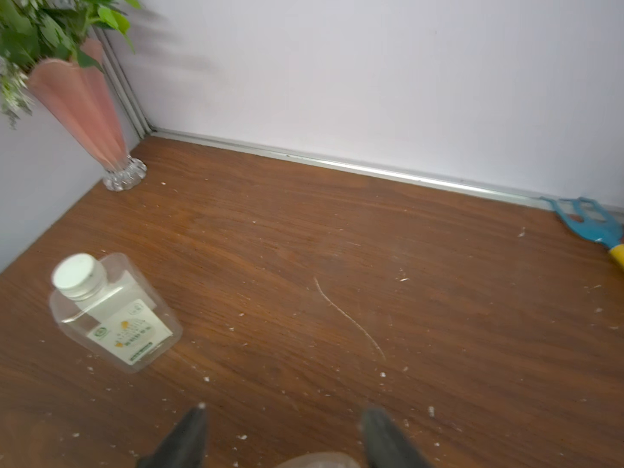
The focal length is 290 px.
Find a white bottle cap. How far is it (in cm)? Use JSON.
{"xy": [79, 276], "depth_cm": 26.9}
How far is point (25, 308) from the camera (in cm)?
45.1
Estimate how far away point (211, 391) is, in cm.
35.3
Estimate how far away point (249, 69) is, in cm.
53.5
